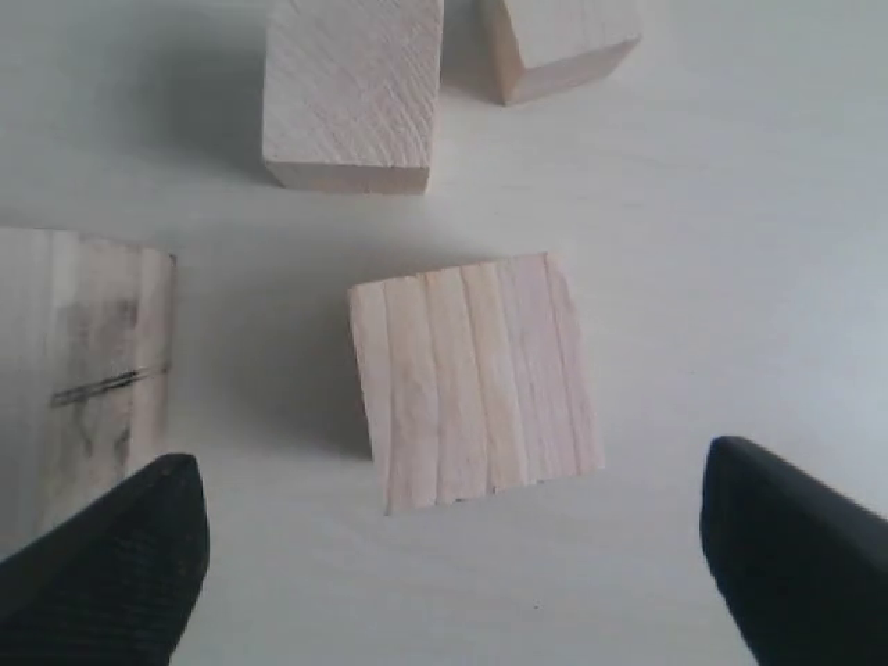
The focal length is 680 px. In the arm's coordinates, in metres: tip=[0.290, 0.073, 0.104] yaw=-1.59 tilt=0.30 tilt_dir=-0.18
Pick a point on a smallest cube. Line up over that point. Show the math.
Smallest cube: at (473, 364)
Where the gripper would land: (432, 423)
Gap right in the image ≈ 0.011 m
Gap up in the image ≈ 0.015 m
Image right, in the arm's axes = (cos(yaw), sin(yaw)) = (cos(-1.59), sin(-1.59)) = (-0.019, -1.000)
Image up, in the arm's axes = (-sin(yaw), cos(yaw)) = (1.000, -0.019)
Move = gap right × image right + gap up × image up = 0.011 × (-0.019, -1.000) + 0.015 × (1.000, -0.019) = (0.015, -0.011) m
New position = tip + move = (0.290, 0.073) + (0.015, -0.011) = (0.305, 0.062) m
Distance to move = √(0.015² + (-0.011)²) = 0.019 m
Already lined up (within 0.02 m)? 0.019 < 0.02, so yes
